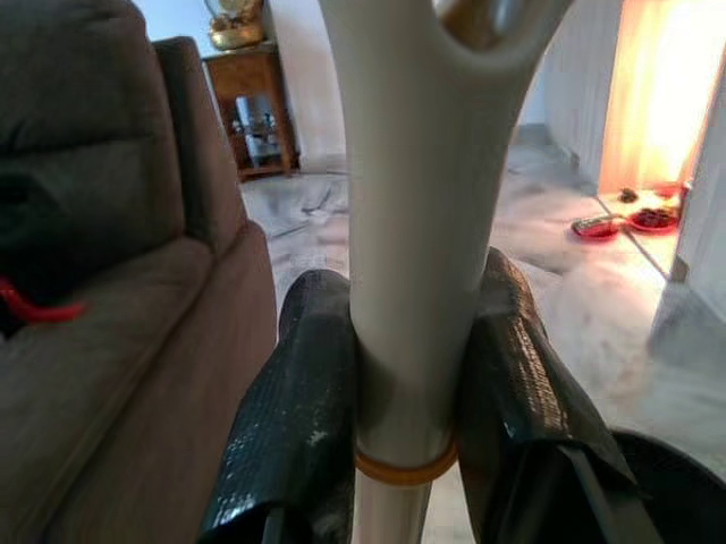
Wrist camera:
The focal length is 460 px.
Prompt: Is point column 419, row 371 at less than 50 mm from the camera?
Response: no

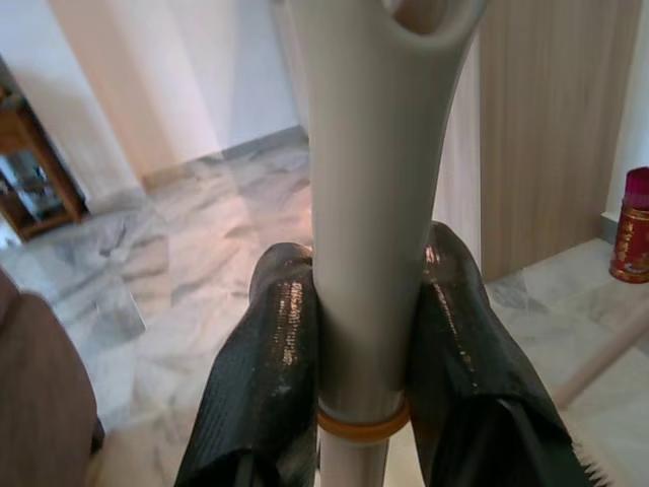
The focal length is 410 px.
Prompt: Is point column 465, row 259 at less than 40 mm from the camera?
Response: no

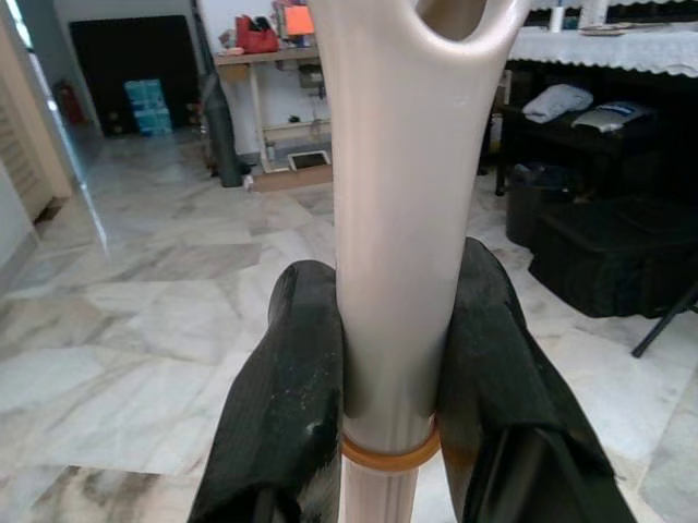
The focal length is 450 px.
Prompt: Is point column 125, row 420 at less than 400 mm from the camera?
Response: no

